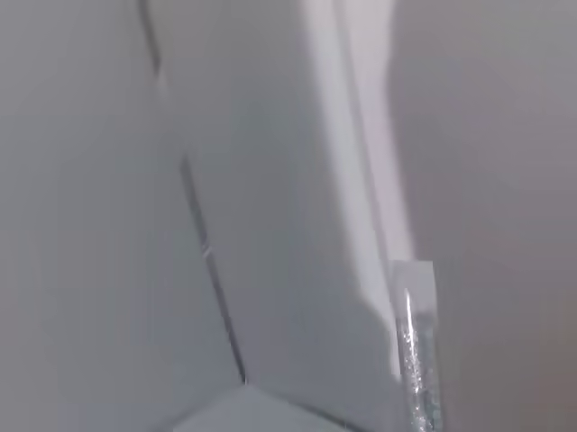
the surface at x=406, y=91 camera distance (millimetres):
475
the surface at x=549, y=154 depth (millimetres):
393
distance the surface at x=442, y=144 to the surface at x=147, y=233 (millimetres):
517
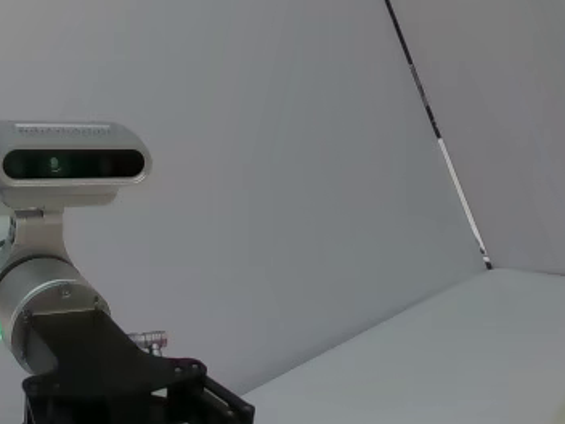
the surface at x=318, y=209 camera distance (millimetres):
973
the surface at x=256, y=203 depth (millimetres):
952
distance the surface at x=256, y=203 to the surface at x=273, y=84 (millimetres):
116
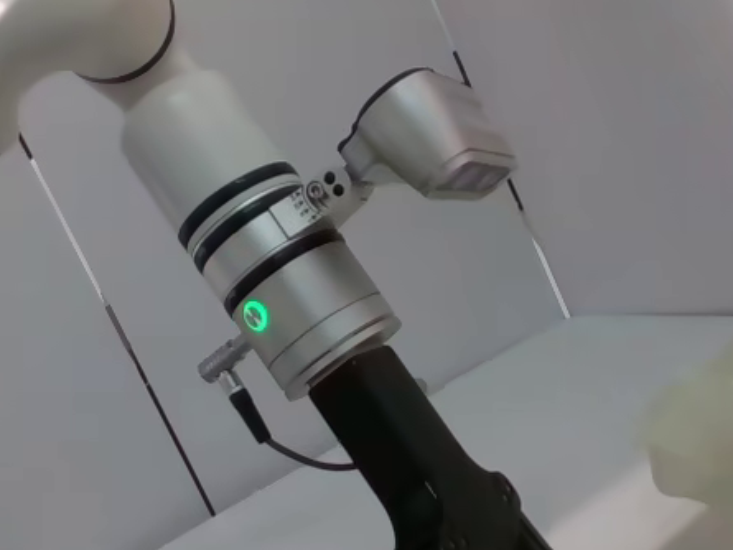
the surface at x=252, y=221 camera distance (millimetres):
376
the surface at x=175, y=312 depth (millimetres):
891
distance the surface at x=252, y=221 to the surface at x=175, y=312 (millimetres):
533
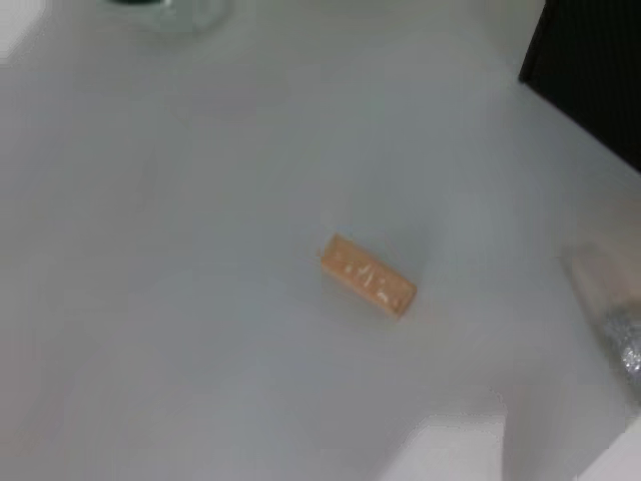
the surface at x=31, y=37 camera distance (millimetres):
252
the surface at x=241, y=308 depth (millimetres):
221
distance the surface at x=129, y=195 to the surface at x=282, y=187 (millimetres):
60
